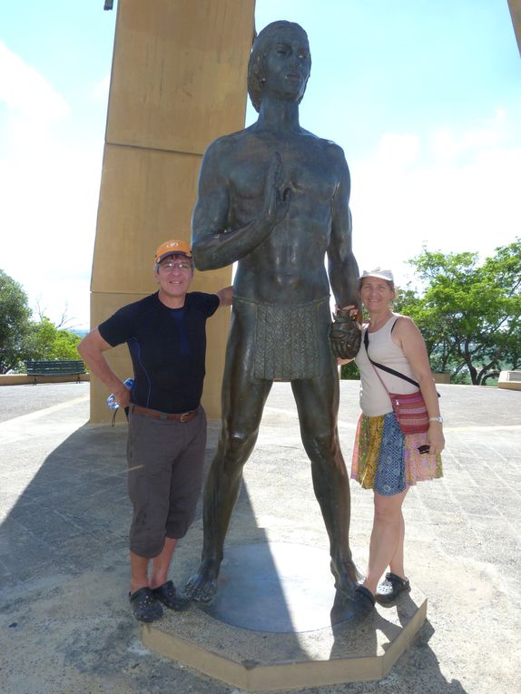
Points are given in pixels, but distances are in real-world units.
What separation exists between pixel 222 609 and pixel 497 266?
27705 mm

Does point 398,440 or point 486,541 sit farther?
point 486,541

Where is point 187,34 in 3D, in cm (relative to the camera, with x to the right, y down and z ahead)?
(-105, -447, 771)

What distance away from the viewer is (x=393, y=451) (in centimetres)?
250

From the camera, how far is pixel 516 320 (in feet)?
85.3

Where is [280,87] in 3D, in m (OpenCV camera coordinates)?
(0.09, -1.21, 2.51)

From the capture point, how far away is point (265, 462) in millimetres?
5840

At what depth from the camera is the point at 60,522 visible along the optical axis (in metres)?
3.99

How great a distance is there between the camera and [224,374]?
2.64 metres

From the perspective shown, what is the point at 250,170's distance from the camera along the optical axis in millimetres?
2438

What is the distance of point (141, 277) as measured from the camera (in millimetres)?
8180

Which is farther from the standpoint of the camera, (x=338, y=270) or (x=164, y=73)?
(x=164, y=73)

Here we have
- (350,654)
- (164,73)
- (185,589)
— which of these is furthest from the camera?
(164,73)

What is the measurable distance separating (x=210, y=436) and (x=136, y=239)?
3.17 meters

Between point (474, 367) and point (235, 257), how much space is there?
2871cm

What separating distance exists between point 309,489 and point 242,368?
2.65 metres

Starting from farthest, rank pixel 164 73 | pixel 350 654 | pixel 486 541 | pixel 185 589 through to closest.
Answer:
pixel 164 73 → pixel 486 541 → pixel 185 589 → pixel 350 654

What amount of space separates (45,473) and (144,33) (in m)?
6.20

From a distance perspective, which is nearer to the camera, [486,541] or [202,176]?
[202,176]

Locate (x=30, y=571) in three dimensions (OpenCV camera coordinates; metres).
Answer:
(-1.34, 1.31, 3.15)

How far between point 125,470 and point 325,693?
376 centimetres

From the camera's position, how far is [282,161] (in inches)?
96.4

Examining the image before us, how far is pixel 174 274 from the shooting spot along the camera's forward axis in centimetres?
250
